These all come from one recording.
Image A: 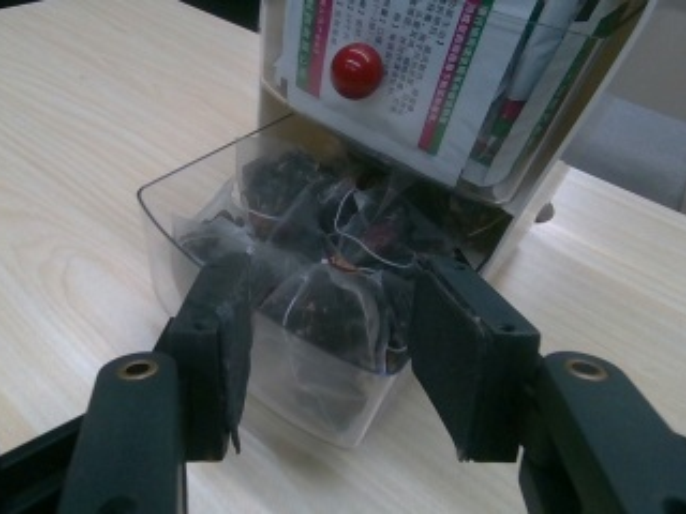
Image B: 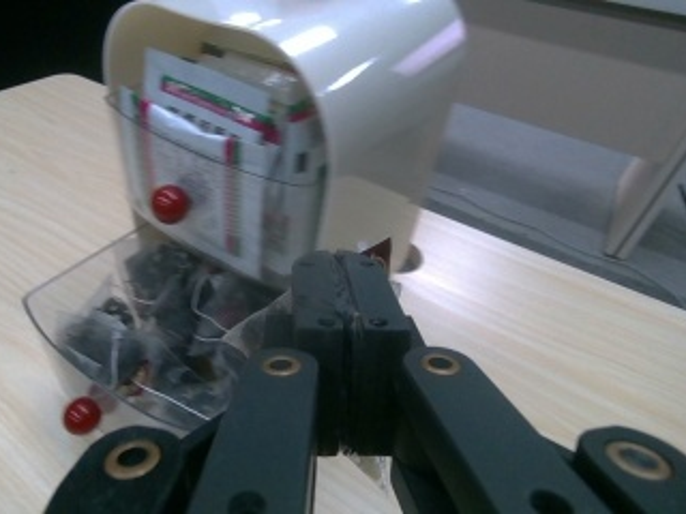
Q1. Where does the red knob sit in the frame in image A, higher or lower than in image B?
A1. higher

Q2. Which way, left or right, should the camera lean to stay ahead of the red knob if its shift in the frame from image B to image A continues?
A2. right

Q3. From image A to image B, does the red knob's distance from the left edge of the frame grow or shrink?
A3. shrink

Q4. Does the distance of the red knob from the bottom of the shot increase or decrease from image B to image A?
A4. increase

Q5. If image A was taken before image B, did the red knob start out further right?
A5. yes

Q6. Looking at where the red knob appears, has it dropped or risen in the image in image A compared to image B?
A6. risen

